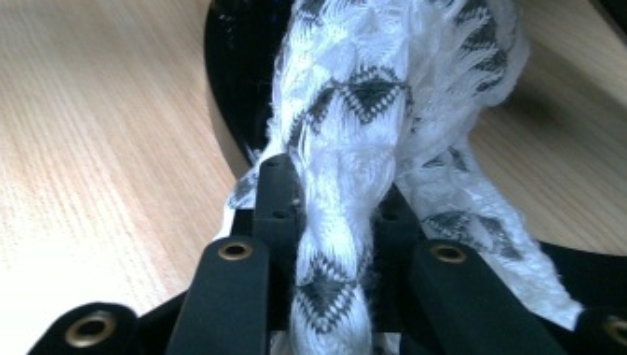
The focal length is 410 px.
### Distance from the surface at <81, 311> to the surface at <599, 208>?
Options: 161 mm | 267 mm
161 mm

### What's the distance from my viewpoint to the surface at <81, 311>?
Options: 29 mm | 60 mm
60 mm

### I'd like the distance from the camera to the surface at <45, 36>.
Options: 169 mm | 610 mm | 1156 mm | 321 mm
169 mm

### what's the gap in depth from the surface at <208, 227> to the surface at <599, 208>
Answer in millimetres.
22 mm.

### What depth would a depth sensor at the camera report for the surface at <340, 120>?
Options: 51 mm | 76 mm | 113 mm
76 mm

